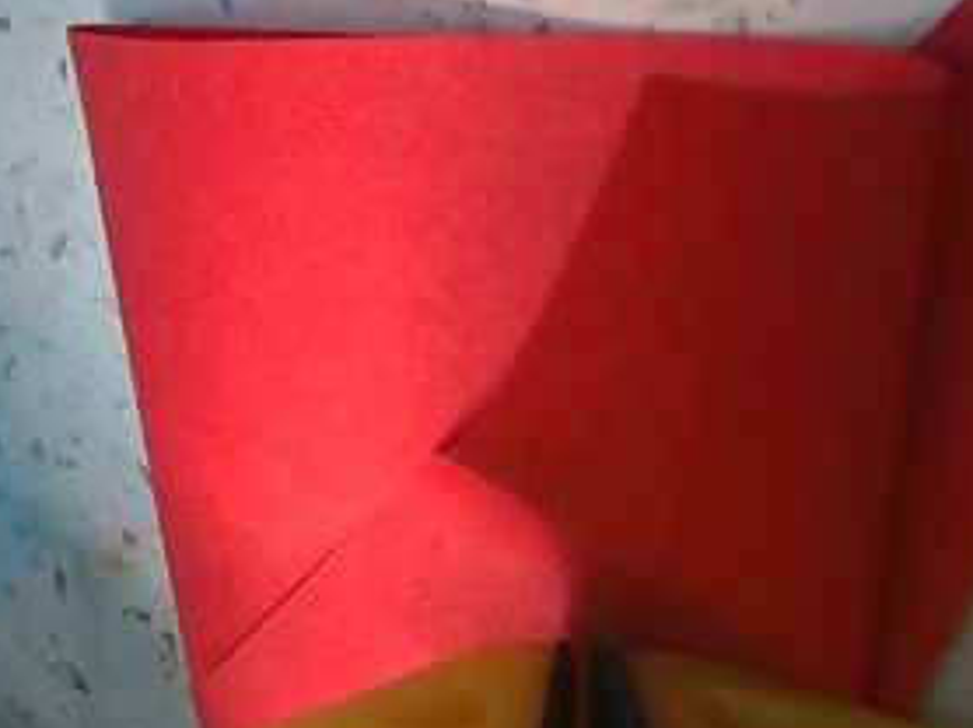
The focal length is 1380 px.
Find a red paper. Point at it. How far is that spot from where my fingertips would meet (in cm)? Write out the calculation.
Where the fingertips would meet: pixel (596, 708), depth: about 9.3 cm
Red paper: pixel (677, 341), depth: about 7.9 cm
Forward = object depth - fingertip depth = 7.9 - 9.3 = -1.4 cm
Right of the fingertips: about 0.4 cm
Down from the fingertips: about -2.6 cm
Total distance = sqrt(forward^2 + right^2 + down^2) = sqrt((-1.4)^2 + 0.4^2 + (-2.6)^2) = 3.0 cm
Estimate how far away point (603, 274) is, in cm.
8.2
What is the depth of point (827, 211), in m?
0.071
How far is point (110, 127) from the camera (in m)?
0.107
